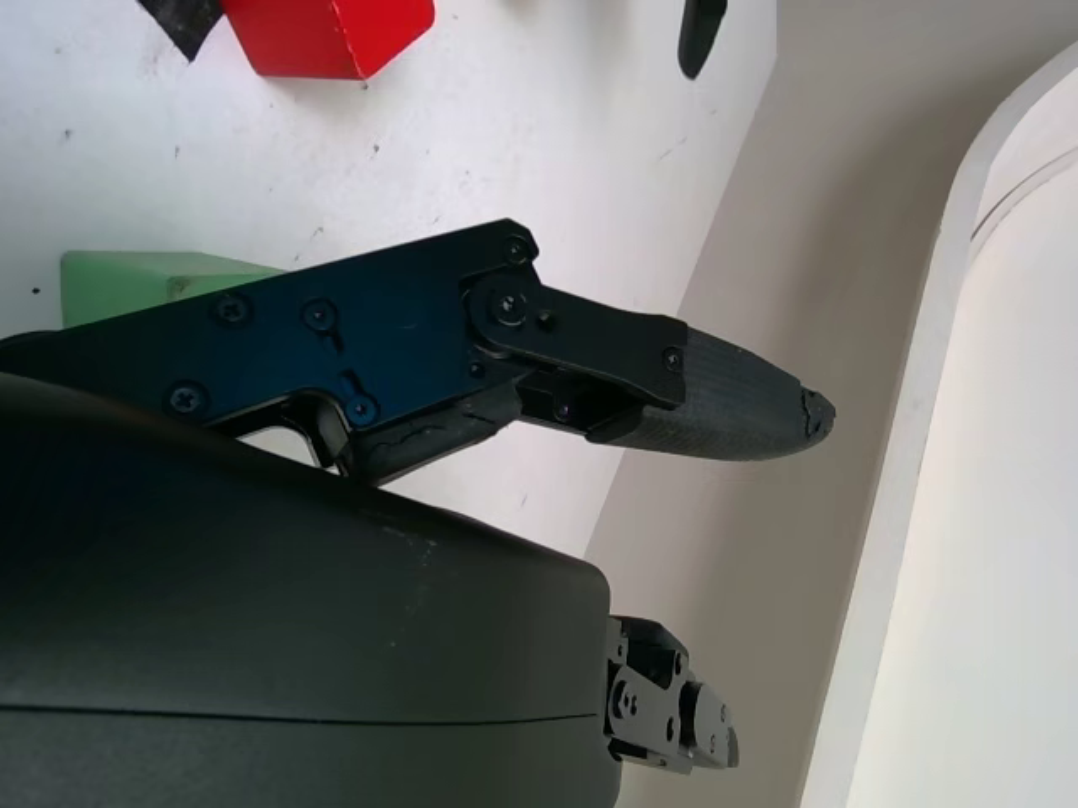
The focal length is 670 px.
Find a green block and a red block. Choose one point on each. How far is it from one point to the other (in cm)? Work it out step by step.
Green block: at (103, 285), depth ~ 18.2 cm
Red block: at (290, 37), depth ~ 21.2 cm
Gap in the image plane ~ 9.4 cm
Depth gap = 21.2 - 18.2 = 3.0 cm
Total distance = sqrt(gap in the image plane**2 + depth gap**2) = sqrt(9.4**2 + 3.0**2) = 9.9 cm
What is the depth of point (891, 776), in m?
0.712
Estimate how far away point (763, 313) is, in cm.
79.9
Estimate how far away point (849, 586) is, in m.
0.684
